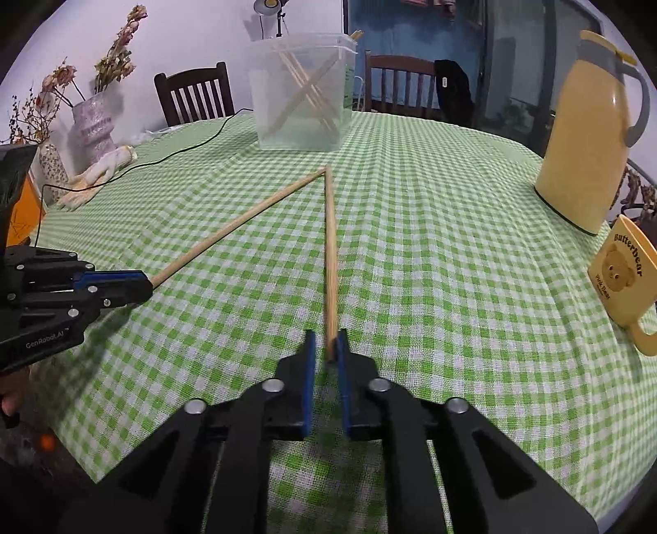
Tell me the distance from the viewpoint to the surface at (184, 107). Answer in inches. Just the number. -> 27.6
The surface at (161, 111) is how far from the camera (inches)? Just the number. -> 29.6
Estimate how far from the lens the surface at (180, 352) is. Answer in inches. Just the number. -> 4.8
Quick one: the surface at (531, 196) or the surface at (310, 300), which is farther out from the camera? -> surface at (531, 196)
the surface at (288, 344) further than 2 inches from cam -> yep
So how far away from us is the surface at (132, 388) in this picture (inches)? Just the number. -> 4.0
